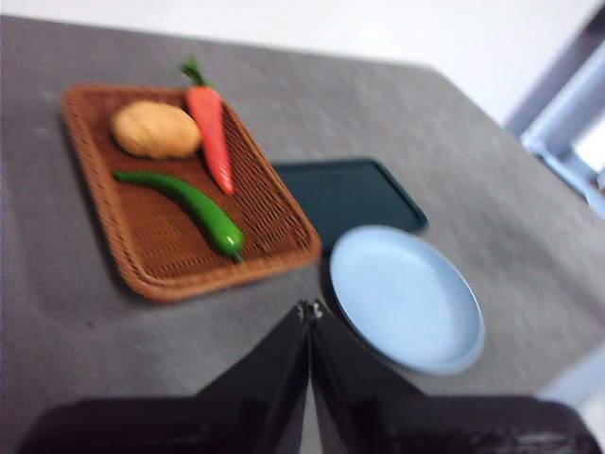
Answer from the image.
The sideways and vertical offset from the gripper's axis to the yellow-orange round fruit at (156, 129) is 16.7 centimetres to the left and 0.8 centimetres up.
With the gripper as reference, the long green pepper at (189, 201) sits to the left.
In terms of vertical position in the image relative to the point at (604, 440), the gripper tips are further up.
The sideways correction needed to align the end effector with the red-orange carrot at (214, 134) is 11.4 centimetres to the left.
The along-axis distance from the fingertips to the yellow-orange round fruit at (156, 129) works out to 36.3 centimetres.
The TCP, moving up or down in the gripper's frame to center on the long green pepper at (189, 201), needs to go 6.1 centimetres down.
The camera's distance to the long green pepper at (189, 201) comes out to 45.1 centimetres.
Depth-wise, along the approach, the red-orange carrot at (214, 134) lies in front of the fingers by 40.3 centimetres.
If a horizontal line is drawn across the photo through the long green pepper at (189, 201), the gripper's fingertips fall below it.
